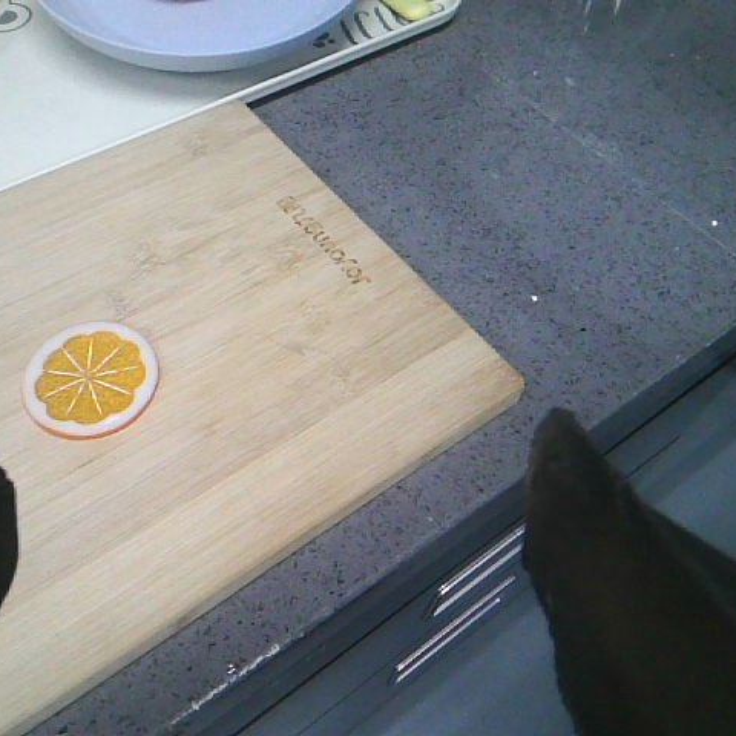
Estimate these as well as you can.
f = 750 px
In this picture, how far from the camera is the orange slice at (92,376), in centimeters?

32.5 cm.

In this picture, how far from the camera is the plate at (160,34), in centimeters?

50.1 cm.

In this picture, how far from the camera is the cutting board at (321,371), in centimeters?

33.3 cm.

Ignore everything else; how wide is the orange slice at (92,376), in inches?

2.2 in.

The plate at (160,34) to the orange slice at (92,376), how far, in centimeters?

27.9 cm.

